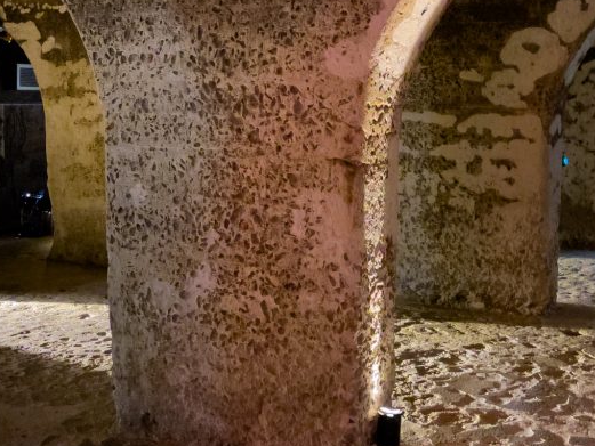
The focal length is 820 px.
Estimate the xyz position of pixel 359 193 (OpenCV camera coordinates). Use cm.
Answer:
(25, -12, 328)

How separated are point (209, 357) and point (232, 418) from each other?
0.91ft

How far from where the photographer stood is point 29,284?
7473 mm

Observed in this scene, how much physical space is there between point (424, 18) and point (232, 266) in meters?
1.32

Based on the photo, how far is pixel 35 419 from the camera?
4207mm

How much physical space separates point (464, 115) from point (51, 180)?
4.29 metres

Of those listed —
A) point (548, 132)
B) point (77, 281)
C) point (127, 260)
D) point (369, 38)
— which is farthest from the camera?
point (77, 281)

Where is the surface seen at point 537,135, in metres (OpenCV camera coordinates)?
(1.72, -0.63, 5.84)

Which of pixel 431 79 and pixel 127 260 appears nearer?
pixel 127 260

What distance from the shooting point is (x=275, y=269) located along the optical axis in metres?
3.47

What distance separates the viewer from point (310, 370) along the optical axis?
348 cm

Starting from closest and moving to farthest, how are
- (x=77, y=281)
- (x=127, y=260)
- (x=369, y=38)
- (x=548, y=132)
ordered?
(x=369, y=38), (x=127, y=260), (x=548, y=132), (x=77, y=281)

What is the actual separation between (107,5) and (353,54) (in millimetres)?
1248

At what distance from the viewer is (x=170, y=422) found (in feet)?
12.6

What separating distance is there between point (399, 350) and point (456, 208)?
56.6 inches

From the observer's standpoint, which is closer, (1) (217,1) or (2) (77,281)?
(1) (217,1)

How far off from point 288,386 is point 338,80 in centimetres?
130

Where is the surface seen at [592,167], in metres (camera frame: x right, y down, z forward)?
(3.08, -0.59, 8.53)

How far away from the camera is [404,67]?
11.2 ft

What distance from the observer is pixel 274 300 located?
349 cm

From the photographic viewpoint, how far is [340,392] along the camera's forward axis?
3.44 m

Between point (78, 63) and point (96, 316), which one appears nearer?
point (96, 316)

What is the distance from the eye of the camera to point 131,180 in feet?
12.3
